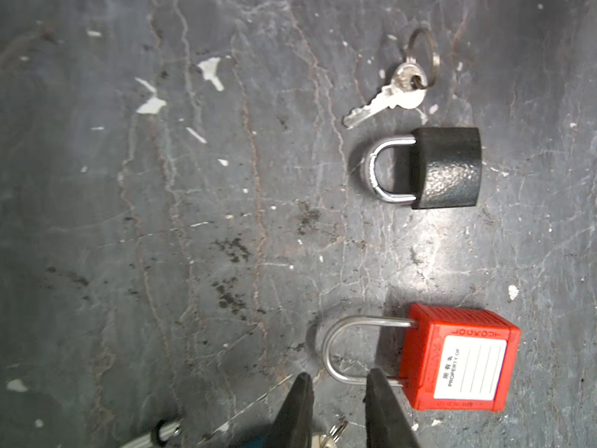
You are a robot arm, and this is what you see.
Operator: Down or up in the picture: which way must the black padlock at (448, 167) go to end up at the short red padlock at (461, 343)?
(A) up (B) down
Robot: (B)
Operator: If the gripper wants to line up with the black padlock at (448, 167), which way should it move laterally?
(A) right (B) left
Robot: (A)
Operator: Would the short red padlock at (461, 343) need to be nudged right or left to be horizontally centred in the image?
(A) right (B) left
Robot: (B)
